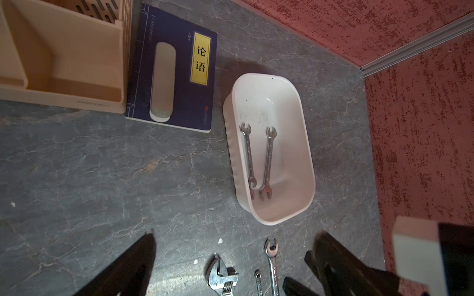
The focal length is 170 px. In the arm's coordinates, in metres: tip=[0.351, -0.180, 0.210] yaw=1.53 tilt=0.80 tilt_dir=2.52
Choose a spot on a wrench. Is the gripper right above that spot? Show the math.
Wrench: pixel (265, 190)
Where the gripper would land: (174, 200)
Gap right in the image ≈ 0.180 m
Gap up in the image ≈ 0.008 m
Image right, in the arm's axes = (cos(yaw), sin(yaw)) = (cos(1.53), sin(1.53)) = (0.041, 0.999)
Image up, in the arm's axes = (-sin(yaw), cos(yaw)) = (-0.999, 0.041)
Move = gap right × image right + gap up × image up = 0.180 × (0.041, 0.999) + 0.008 × (-0.999, 0.041) = (-0.001, 0.180) m
Target = tip + move = (0.351, -0.180) + (-0.001, 0.180) = (0.350, 0.000) m
Length of the move = √((-0.001)² + 0.180²) = 0.180 m
Lined up (within 0.02 m)? 0.180 ≥ 0.02, so no
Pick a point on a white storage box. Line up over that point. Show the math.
White storage box: pixel (262, 103)
Where the gripper would land: (174, 200)
Gap right in the image ≈ 0.179 m
Gap up in the image ≈ 0.189 m
Image right, in the arm's axes = (cos(yaw), sin(yaw)) = (cos(1.53), sin(1.53)) = (0.041, 0.999)
Image up, in the arm's axes = (-sin(yaw), cos(yaw)) = (-0.999, 0.041)
Move = gap right × image right + gap up × image up = 0.179 × (0.041, 0.999) + 0.189 × (-0.999, 0.041) = (-0.181, 0.187) m
Target = tip + move = (0.351, -0.180) + (-0.181, 0.187) = (0.170, 0.007) m
Length of the move = √((-0.181)² + 0.187²) = 0.260 m
Lined up to begin with (within 0.02 m)? 0.260 ≥ 0.02, so no
